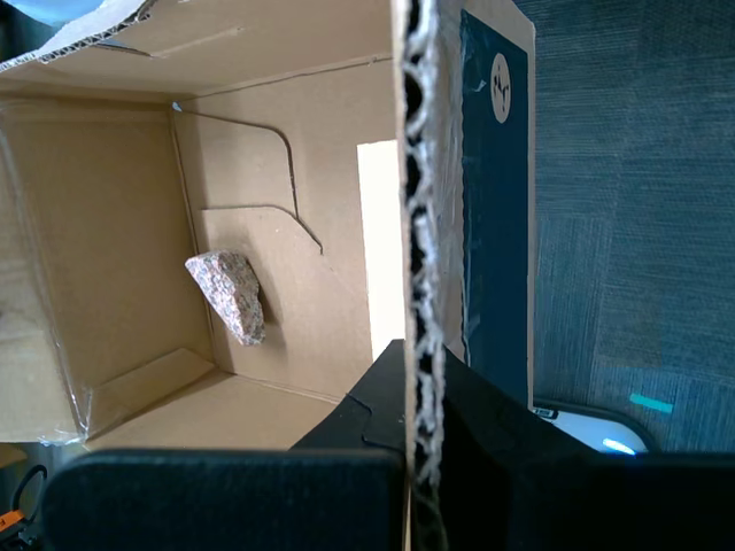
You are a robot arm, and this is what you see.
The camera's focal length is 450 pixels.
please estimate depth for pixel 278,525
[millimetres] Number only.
37
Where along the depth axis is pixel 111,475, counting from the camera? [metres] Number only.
0.035
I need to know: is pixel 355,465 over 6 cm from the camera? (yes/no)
no
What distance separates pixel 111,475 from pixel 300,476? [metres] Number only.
0.015
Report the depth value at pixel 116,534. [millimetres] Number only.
37
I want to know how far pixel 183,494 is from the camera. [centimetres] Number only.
3.6
